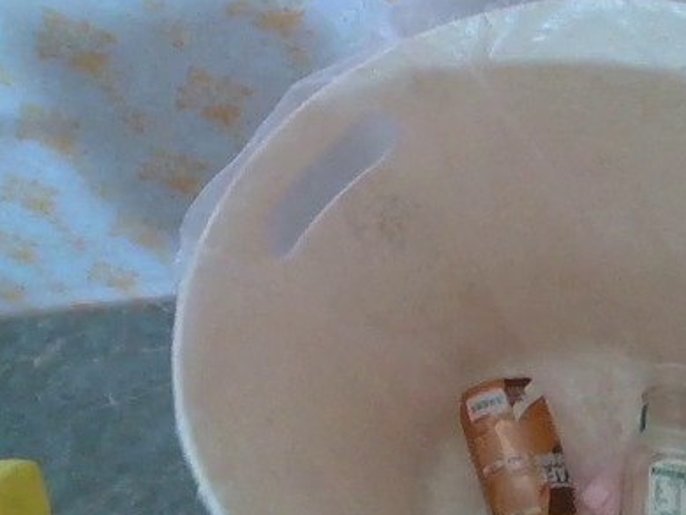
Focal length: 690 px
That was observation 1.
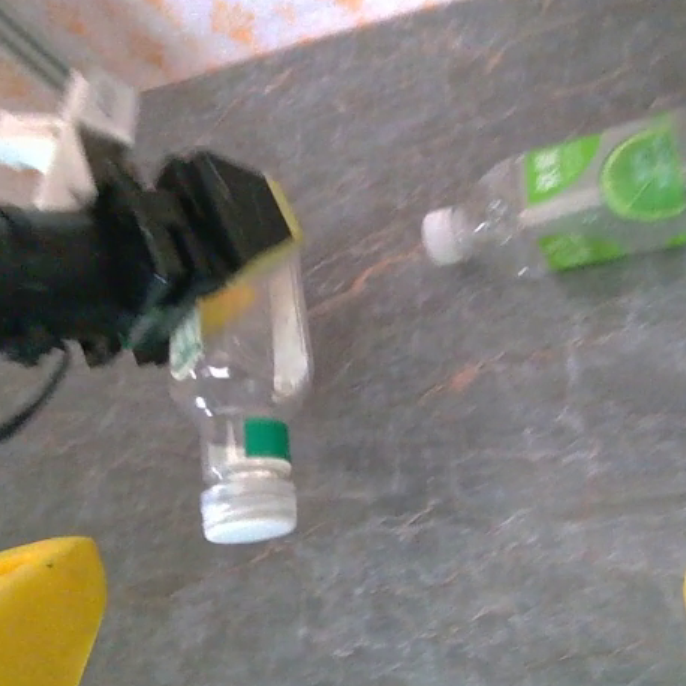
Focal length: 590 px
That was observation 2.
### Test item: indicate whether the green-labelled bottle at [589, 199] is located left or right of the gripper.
Right.

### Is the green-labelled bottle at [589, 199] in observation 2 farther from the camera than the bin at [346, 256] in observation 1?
No.

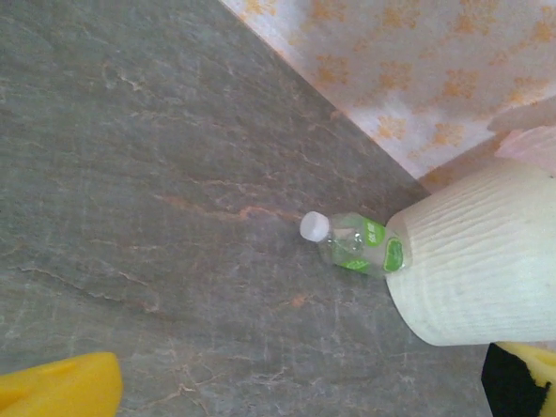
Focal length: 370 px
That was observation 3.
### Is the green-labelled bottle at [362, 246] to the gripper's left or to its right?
Right.

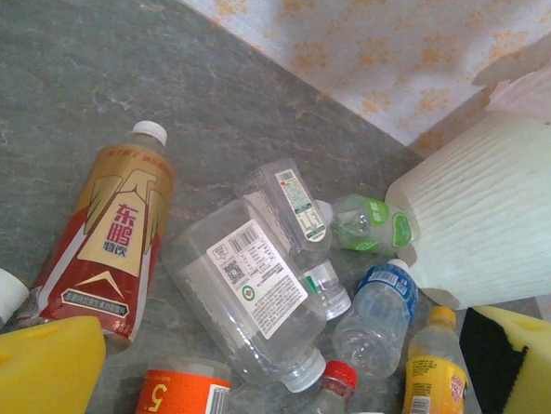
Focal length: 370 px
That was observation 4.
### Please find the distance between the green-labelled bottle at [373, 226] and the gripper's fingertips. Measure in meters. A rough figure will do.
Approx. 0.35 m.

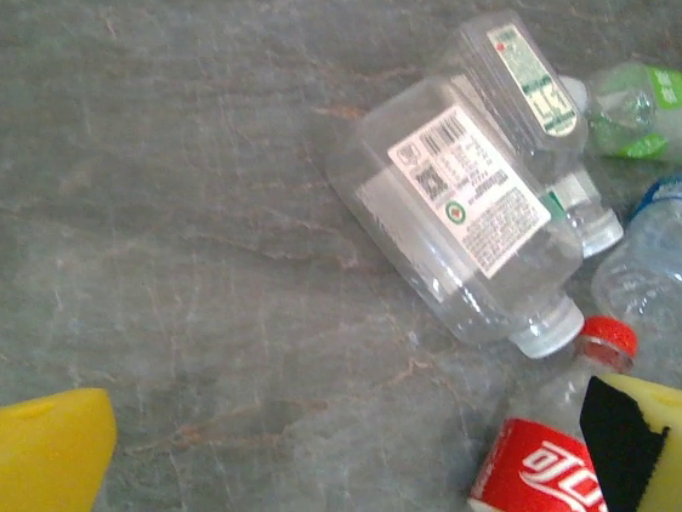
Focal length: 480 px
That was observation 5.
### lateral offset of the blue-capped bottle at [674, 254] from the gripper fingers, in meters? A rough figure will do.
Right: 0.19 m.

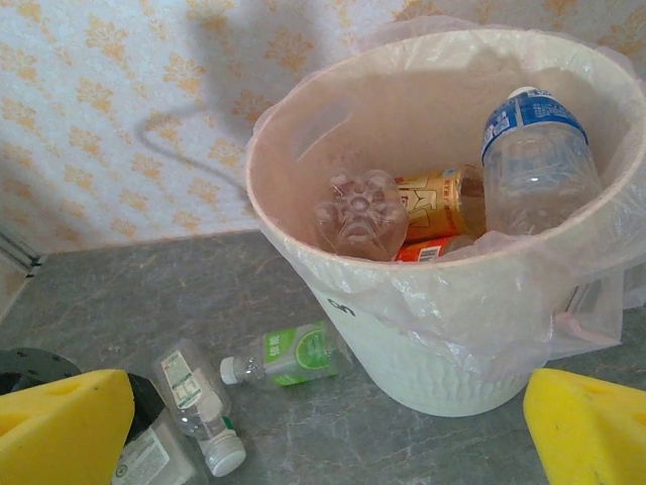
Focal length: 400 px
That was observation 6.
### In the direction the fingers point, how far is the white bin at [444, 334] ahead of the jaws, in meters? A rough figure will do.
Approx. 0.09 m.

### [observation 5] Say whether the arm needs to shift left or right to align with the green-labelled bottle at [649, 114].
Right.

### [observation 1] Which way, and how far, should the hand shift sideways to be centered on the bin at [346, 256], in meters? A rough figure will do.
Left: 0.02 m.

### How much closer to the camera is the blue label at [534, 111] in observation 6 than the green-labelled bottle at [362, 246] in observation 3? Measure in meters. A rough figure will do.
0.16 m.

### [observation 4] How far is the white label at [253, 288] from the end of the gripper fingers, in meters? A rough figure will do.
Approx. 0.21 m.

